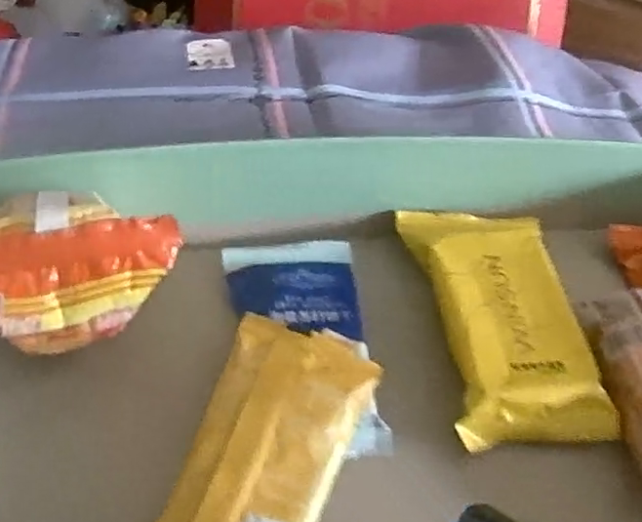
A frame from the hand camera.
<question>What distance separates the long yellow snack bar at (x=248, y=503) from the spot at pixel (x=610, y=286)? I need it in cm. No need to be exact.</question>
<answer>roughly 21 cm</answer>
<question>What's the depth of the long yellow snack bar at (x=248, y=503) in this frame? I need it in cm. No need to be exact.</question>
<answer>roughly 22 cm</answer>
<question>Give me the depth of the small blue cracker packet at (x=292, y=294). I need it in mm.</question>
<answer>roughly 287 mm</answer>
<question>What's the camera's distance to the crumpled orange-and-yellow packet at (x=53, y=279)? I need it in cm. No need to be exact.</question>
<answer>roughly 22 cm</answer>
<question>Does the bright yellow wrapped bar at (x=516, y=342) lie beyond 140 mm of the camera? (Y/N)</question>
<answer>Y</answer>
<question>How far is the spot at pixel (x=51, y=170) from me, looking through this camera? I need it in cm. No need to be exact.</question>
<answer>roughly 27 cm</answer>
